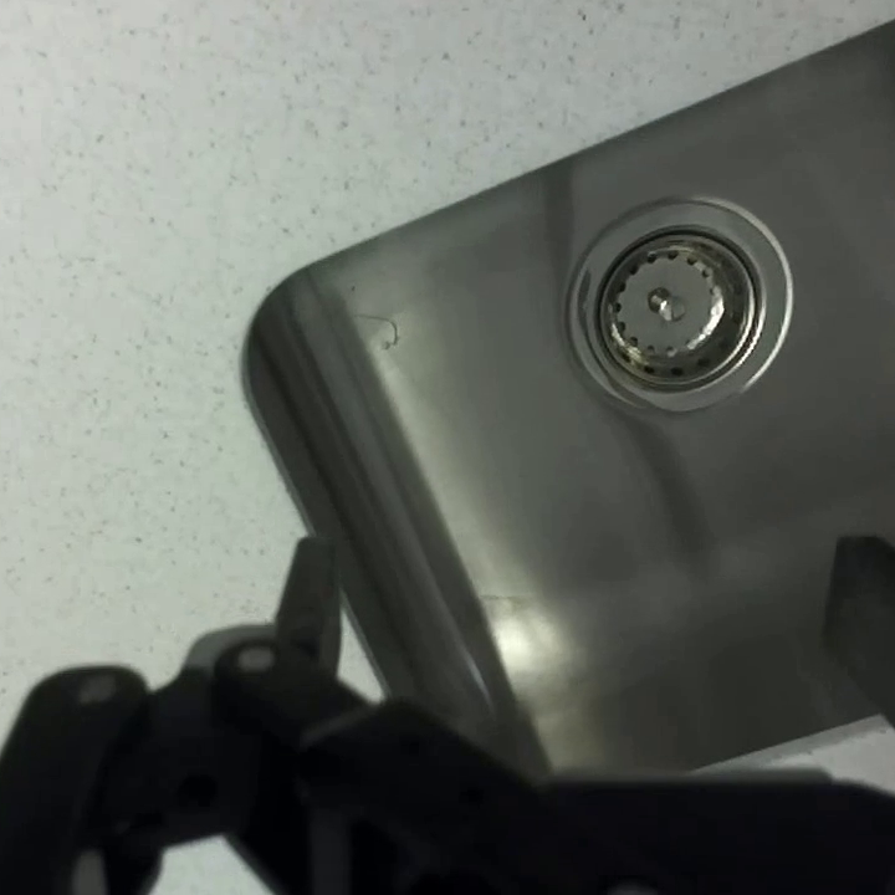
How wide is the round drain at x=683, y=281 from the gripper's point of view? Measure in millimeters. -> 116 millimeters
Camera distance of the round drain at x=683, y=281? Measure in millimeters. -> 495 millimeters
